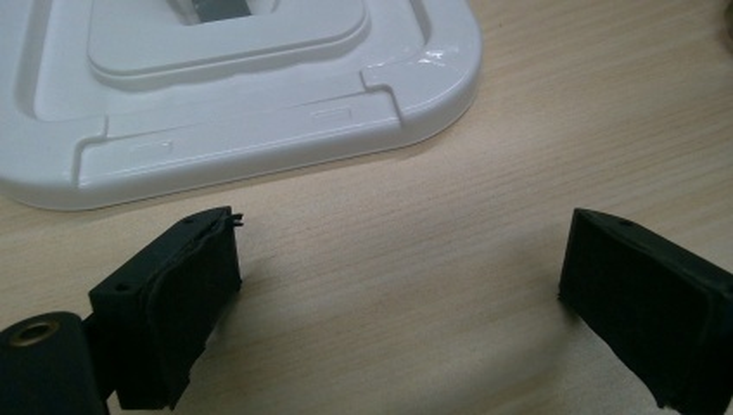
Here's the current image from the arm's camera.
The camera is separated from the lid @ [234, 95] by 12.5 cm.
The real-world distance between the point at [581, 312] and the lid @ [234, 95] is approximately 11.8 cm.
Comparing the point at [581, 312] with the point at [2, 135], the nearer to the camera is the point at [581, 312].
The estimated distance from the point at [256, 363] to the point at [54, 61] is 13.4 cm.
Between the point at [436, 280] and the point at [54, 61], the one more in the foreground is the point at [436, 280].
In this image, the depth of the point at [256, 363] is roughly 9.4 cm.
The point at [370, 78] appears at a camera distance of 12.1 cm.
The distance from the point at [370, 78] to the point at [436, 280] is 6.7 cm.
